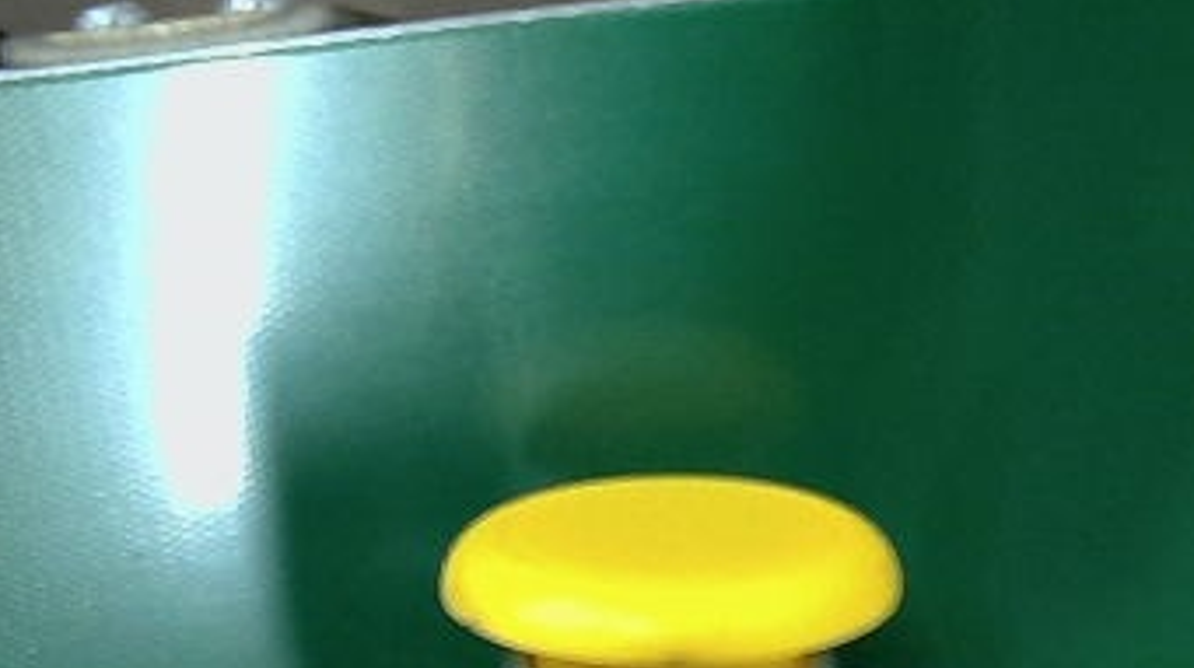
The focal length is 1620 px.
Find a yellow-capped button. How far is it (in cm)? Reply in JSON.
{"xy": [649, 592], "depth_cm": 14.2}
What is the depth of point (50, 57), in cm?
16.4
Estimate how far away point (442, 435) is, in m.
0.162
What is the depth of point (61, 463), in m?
0.162
